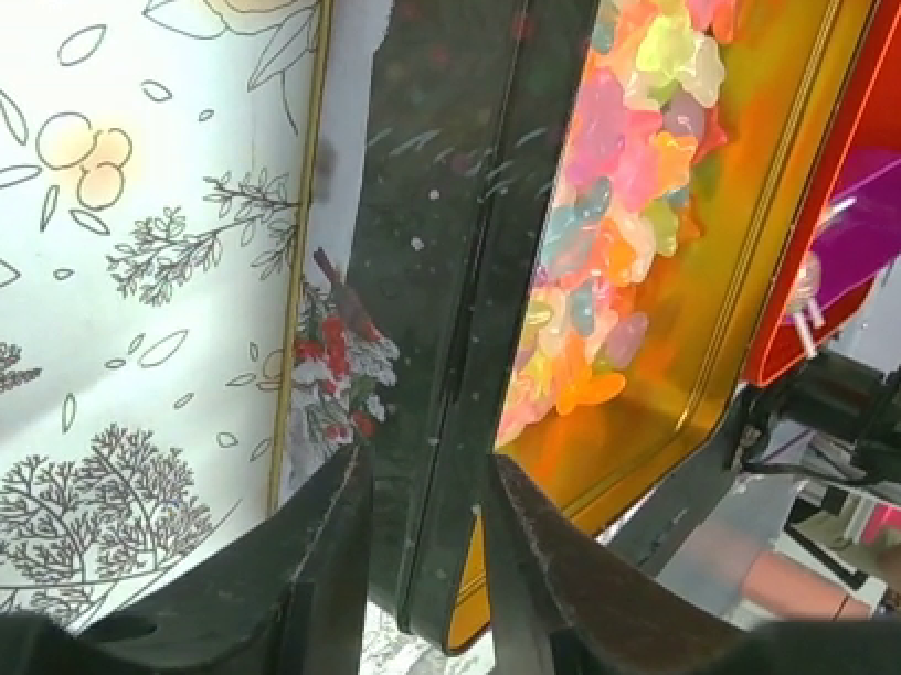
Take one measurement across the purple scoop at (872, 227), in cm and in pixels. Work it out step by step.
Actual size: about 5.7 cm
Edges: (849, 289), (900, 155)
Size in the image = sqrt((900 - 849)^2 + (289 - 155)^2) = 143 px
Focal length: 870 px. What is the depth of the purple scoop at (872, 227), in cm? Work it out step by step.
Distance from the camera = focal length * actual size / size in the image = 870 * 5.7 / 143 = 34.7 cm
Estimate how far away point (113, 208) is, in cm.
14.2
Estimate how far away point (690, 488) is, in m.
0.577
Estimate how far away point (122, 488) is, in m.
0.170
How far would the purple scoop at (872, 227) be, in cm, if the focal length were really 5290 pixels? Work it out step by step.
Distance from the camera = focal length * actual size / size in the image = 5290 * 5.7 / 143 = 210.9 cm
